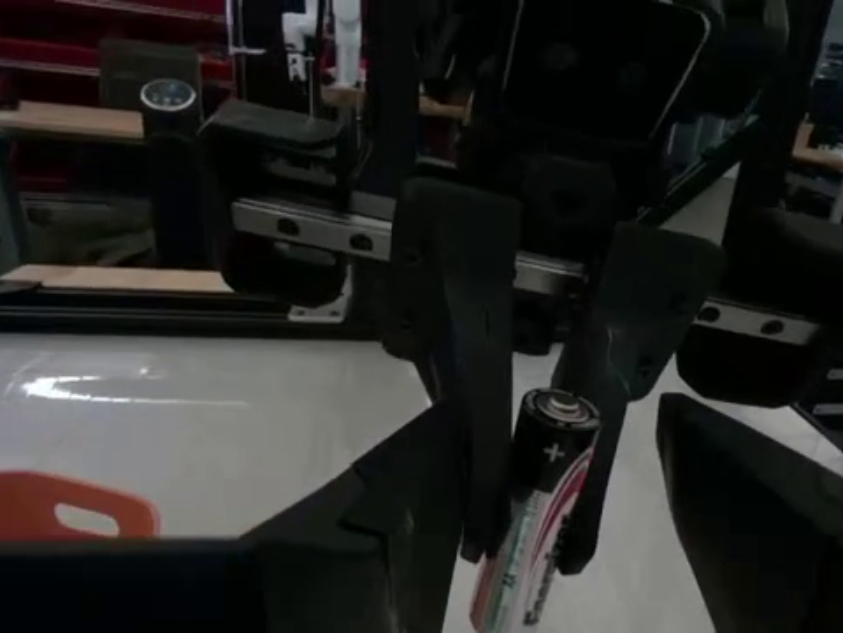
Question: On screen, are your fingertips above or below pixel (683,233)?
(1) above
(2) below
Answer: 2

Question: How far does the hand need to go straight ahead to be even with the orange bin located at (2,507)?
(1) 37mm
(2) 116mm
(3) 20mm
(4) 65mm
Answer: 2

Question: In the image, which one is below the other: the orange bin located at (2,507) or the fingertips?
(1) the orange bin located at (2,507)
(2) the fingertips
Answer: 1

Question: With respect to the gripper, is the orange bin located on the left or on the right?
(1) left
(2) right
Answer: 1

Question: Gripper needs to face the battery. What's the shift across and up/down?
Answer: left by 1mm and up by 5mm

